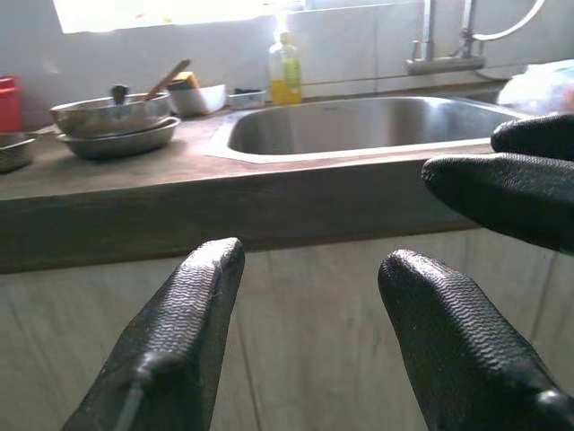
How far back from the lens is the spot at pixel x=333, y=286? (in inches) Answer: 16.4
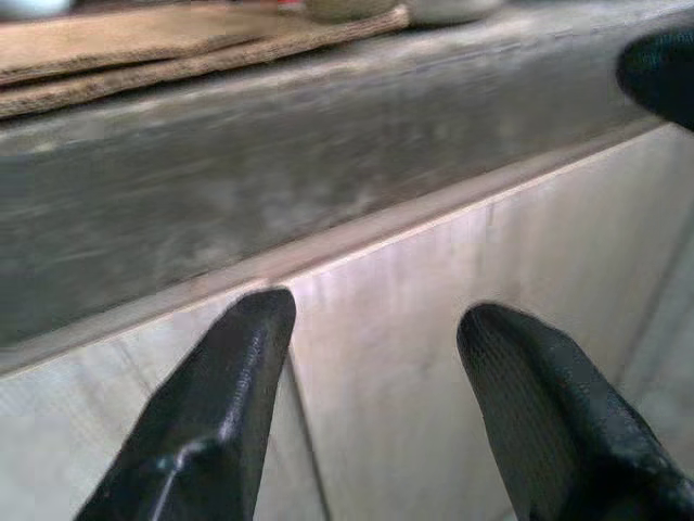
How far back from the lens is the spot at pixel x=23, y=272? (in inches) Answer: 6.5
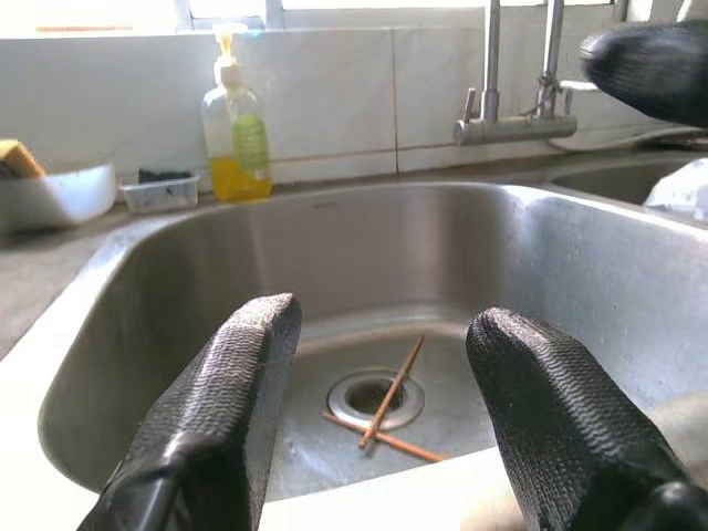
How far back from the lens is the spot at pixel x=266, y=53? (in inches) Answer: 20.8
